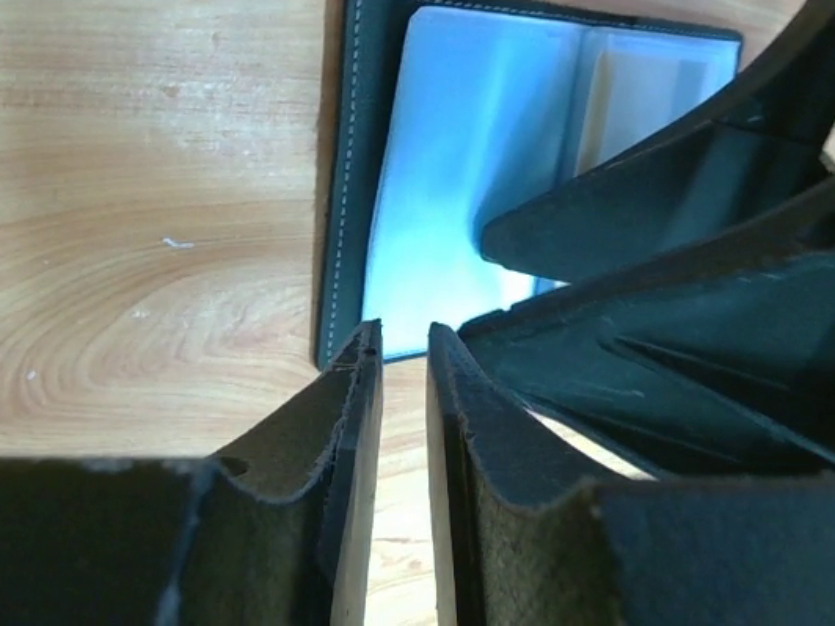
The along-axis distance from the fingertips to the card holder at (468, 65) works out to 6.9 centimetres.
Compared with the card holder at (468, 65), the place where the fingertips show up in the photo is lower.
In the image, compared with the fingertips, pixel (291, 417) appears lower.
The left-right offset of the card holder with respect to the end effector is 1.7 centimetres to the right.
